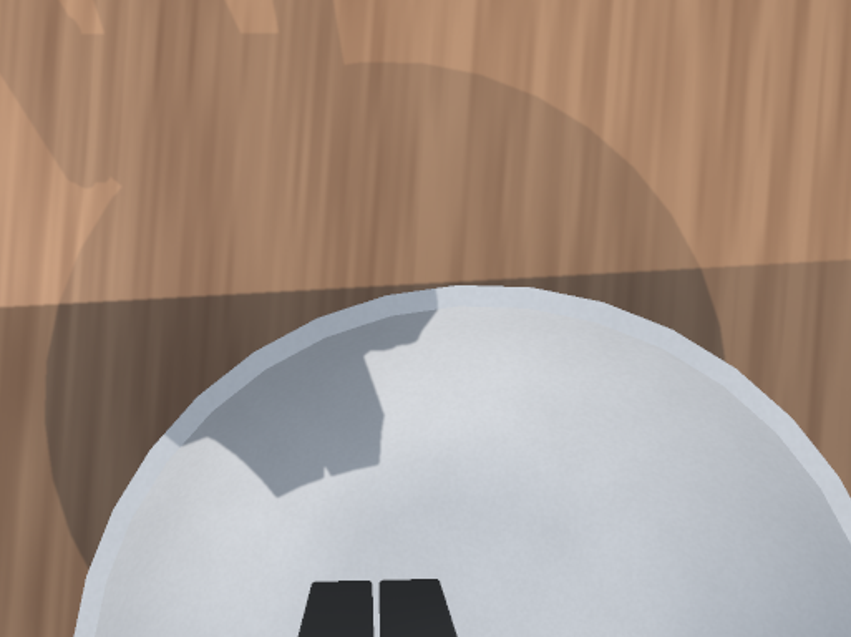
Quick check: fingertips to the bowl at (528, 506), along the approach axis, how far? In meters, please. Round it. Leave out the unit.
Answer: 0.02
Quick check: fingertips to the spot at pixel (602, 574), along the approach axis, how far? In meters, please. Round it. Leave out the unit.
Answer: 0.02
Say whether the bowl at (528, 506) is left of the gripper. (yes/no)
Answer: No
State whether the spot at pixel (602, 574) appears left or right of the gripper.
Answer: right
